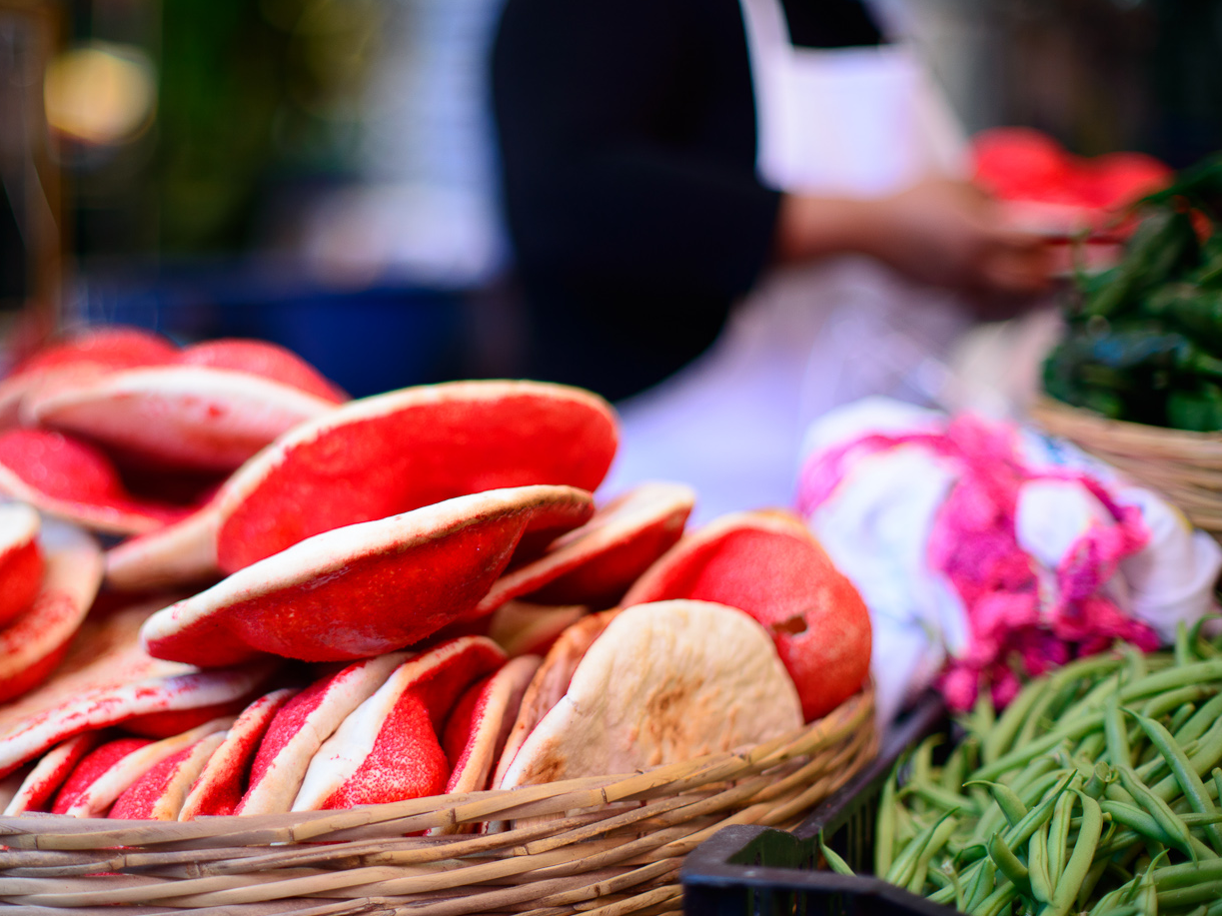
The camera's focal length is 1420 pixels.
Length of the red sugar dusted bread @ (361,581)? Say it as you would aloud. sixteen centimetres
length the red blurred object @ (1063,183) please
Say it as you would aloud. fifteen centimetres
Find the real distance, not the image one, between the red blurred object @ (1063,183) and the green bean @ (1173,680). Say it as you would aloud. sixty-seven centimetres
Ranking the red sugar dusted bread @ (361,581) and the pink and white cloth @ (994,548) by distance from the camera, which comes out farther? the pink and white cloth
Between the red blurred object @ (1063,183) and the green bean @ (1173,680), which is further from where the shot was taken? the red blurred object
